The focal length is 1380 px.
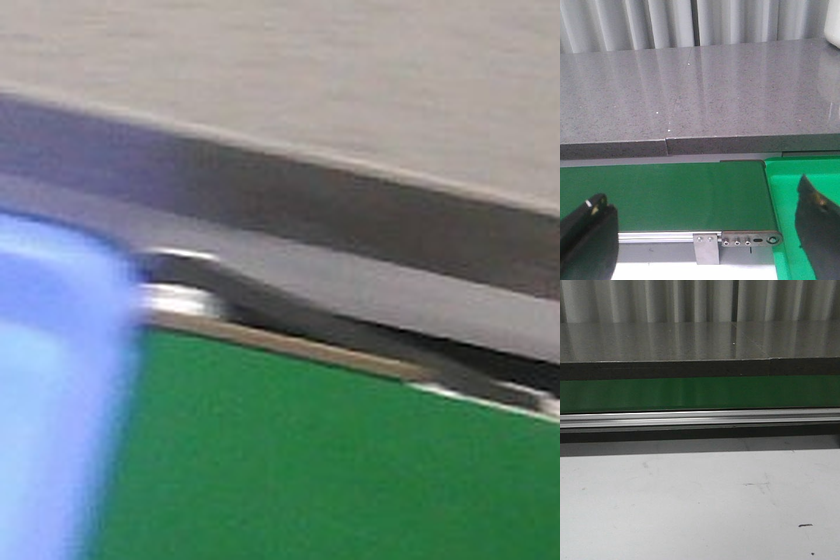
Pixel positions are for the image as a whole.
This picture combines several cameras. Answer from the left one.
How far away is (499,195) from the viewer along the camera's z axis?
0.377 metres

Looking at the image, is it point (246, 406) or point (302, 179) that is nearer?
point (246, 406)

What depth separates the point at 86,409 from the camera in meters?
0.381

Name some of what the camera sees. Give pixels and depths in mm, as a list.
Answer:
- pale blue tray [12,285]: 439 mm

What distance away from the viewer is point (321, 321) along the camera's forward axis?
38.3 cm

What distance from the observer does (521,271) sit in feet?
1.292

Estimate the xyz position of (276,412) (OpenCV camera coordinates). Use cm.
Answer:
(-0.1, 3.4, 36.0)

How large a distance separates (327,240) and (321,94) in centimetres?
4.2

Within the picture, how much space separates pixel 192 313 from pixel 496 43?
0.123 meters

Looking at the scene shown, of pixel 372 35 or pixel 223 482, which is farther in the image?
pixel 372 35

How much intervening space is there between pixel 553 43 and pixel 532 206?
0.064m

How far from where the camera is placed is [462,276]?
40.1 cm

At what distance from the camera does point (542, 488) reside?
1.159ft

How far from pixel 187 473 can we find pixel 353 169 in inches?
3.74

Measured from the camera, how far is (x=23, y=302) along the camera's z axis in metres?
0.442

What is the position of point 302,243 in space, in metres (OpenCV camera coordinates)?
(0.007, -0.011, 0.405)

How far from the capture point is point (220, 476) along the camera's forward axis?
0.349 meters

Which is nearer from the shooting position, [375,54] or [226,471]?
[226,471]
